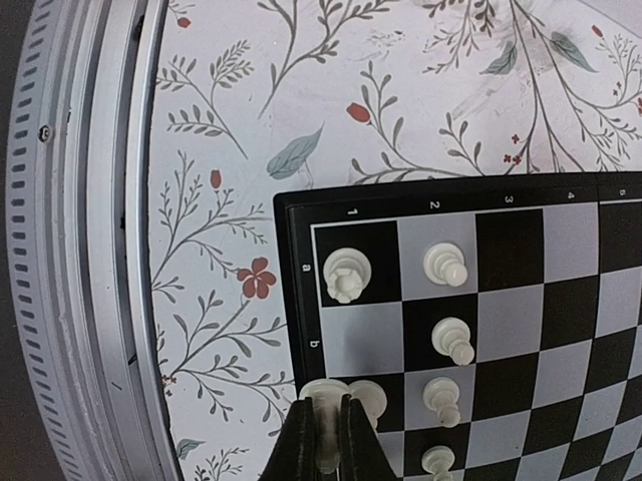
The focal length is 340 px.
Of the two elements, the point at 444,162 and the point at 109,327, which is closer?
the point at 444,162

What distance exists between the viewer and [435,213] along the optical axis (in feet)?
0.412

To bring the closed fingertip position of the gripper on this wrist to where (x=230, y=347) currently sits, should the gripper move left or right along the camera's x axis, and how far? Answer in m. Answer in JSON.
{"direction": "left", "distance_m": 0.046}

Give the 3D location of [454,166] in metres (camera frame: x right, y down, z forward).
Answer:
(0.057, -0.031, 0.138)

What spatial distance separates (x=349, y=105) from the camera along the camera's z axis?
0.140m

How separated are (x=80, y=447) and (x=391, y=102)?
305 mm

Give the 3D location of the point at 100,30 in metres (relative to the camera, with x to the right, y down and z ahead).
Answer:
(-0.131, -0.123, 0.147)

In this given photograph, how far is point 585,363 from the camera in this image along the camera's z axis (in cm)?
12.4

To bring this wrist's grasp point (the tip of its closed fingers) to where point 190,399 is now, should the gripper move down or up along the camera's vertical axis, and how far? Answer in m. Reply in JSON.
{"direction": "down", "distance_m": 0.036}

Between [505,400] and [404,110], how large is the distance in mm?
138

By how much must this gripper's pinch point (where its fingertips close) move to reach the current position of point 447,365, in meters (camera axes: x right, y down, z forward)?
(0.051, 0.001, 0.037)

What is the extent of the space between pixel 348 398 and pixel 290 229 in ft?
0.221

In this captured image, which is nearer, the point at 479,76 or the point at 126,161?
the point at 479,76

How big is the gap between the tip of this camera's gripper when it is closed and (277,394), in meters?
0.073

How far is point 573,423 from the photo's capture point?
5.00 inches

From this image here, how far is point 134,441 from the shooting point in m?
0.172

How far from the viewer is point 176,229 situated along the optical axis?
15.4cm

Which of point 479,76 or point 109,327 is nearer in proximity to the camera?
point 479,76

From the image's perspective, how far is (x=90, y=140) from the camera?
0.503ft

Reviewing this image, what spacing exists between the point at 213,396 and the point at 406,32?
0.668 ft

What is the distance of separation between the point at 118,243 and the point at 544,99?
0.736 ft

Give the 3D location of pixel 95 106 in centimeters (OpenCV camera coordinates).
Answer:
(-12.6, -7.3, 15.1)

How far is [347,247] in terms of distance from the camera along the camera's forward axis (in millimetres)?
130

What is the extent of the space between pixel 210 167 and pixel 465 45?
5.19 inches

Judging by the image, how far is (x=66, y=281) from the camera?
16.3 centimetres
